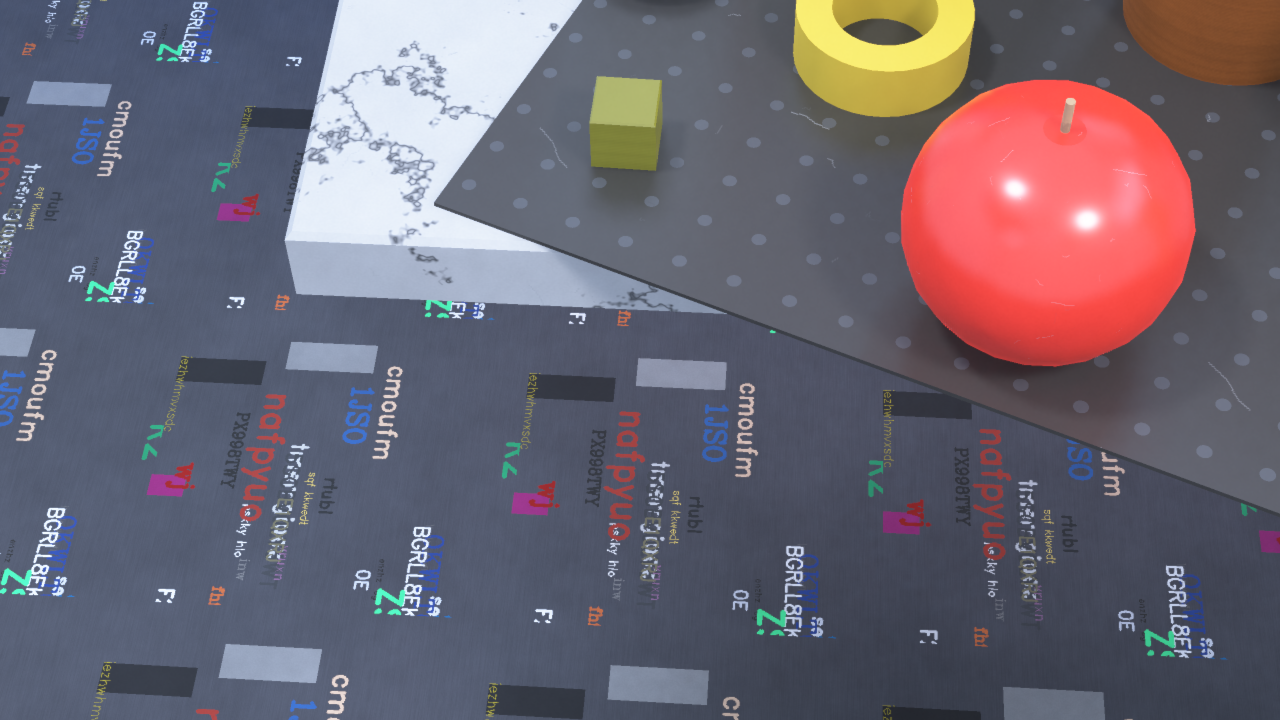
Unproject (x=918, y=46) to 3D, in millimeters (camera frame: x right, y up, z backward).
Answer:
(83, 93, -638)

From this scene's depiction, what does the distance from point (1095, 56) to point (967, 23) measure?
0.046m

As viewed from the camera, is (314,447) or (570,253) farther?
(314,447)

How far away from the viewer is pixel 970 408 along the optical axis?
1.415 meters

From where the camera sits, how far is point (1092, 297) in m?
0.541

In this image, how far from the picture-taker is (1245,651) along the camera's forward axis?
1300 millimetres

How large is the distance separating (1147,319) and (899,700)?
757 millimetres

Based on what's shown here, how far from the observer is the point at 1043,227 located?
0.536 meters

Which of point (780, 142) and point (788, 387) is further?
point (788, 387)

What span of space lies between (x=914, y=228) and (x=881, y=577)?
2.612 ft

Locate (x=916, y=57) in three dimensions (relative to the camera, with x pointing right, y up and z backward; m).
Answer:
(0.082, 0.089, -0.635)

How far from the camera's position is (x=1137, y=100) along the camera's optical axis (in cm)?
64.9

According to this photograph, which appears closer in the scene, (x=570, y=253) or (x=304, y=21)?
(x=570, y=253)

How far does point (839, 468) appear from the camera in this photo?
138.7 cm

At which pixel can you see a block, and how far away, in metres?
(626, 123), 0.620 metres

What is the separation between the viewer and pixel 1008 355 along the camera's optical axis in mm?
564

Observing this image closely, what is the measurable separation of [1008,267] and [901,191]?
0.304ft

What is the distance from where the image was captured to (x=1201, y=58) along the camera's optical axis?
25.44 inches
